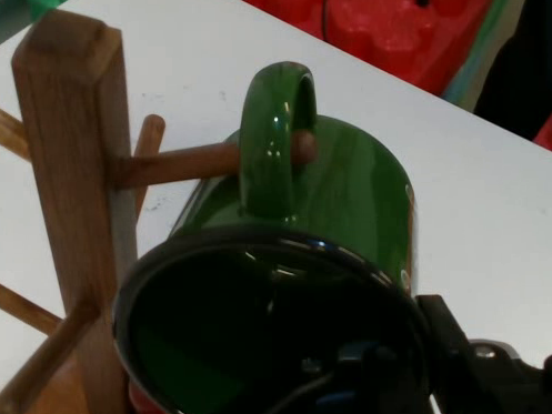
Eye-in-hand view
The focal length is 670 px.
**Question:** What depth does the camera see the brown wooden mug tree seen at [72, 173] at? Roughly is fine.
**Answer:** ~19 centimetres

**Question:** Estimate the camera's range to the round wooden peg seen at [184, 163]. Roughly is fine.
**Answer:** ~19 centimetres

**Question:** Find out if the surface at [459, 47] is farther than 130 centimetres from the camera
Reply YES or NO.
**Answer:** NO

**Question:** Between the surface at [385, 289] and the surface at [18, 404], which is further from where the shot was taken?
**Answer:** The surface at [18, 404]

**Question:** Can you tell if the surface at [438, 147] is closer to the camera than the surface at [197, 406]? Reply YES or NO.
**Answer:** NO

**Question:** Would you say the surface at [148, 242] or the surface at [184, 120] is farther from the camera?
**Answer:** The surface at [184, 120]

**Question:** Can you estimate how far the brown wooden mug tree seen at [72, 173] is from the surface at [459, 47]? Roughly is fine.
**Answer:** ~85 centimetres

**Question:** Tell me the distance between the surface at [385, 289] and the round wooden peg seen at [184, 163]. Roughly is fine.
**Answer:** ~7 centimetres

